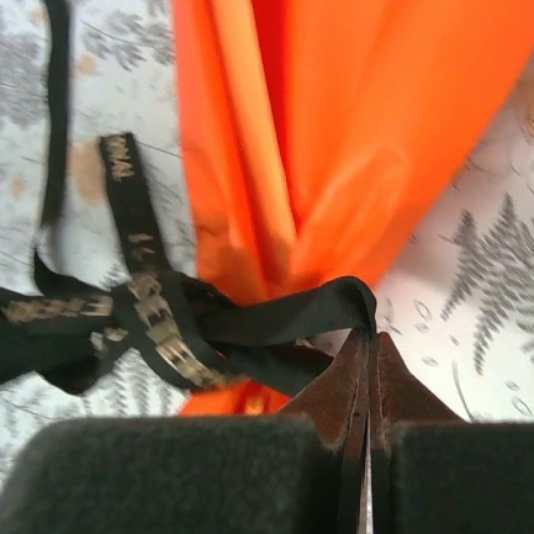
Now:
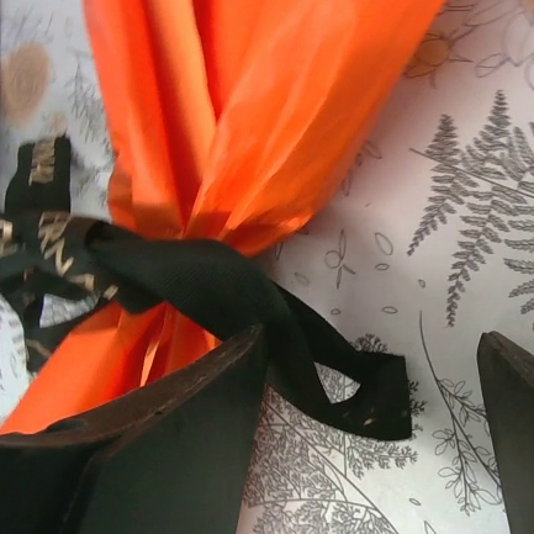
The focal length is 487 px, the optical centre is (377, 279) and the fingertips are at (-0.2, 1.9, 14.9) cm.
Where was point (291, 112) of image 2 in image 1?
[359, 229]
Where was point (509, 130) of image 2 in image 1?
[517, 224]
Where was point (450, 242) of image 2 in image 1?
[475, 309]
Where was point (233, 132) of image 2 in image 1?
[313, 240]
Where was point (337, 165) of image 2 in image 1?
[389, 259]
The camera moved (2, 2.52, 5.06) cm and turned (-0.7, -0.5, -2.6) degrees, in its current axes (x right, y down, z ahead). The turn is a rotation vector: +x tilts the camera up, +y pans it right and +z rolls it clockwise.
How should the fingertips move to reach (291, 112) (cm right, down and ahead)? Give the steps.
In image 1: (359, 229)
Lens distortion: small
With the camera's turn undone = (359, 229) rotated by (0.7, 0.5, 2.6) degrees = (366, 222)
Shift in y = 222 − 112 = 110 px
Pixels from centre = 222 − 279 = -57 px
Depth = (focal length × move down − pixels from centre × move ahead) / shift = (487 × 2.52 − (-57) × 5.06) / 110 = (1227.24 − (-288.42)) / 110 = 1515.66 / 110 = 13.8 cm
Right of the camera = (x − centre x) × depth / focal length = (291 − 377) × 13.8 / 487 = -2.4 cm
Down from the camera = (y − centre y) × depth / focal length = (112 − 279) × 13.8 / 487 = -4.7 cm
Offset = (right, down, depth) − fingertips = (-2.4, -4.7, 13.8) − (-0.2, 1.9, 14.9) = (-2.2, -6.6, -1.1) cm
Between the fingers? no
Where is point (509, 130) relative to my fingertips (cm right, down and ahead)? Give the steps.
In image 1: (517, 224)
Lens distortion: small
With the camera's turn undone = (517, 224) rotated by (0.7, 0.5, 2.6) degrees = (524, 224)
Shift in y = 224 − 130 = 94 px
Pixels from centre = 224 − 279 = -55 px
Depth = (focal length × move down − pixels from centre × move ahead) / shift = (487 × 2.52 − (-55) × 5.06) / 94 = (1227.24 − (-278.3)) / 94 = 1505.54 / 94 = 16.0 cm
Right of the camera = (x − centre x) × depth / focal length = (509 − 377) × 16.0 / 487 = 4.3 cm
Down from the camera = (y − centre y) × depth / focal length = (130 − 279) × 16.0 / 487 = -4.9 cm
Offset = (right, down, depth) − fingertips = (4.3, -4.9, 16.0) − (-0.2, 1.9, 14.9) = (4.5, -6.8, 1.1) cm
Between the fingers? no
